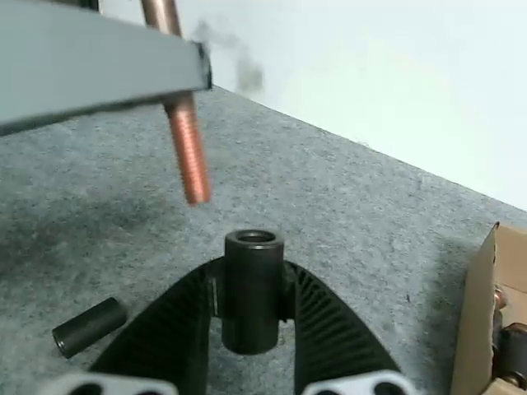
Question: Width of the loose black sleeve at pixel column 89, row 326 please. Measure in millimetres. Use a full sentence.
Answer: The loose black sleeve at pixel column 89, row 326 measures 17 mm across.

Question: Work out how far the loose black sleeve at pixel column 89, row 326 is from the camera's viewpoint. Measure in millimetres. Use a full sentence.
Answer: Seen from the camera, the loose black sleeve at pixel column 89, row 326 lies at a depth of 202 mm.

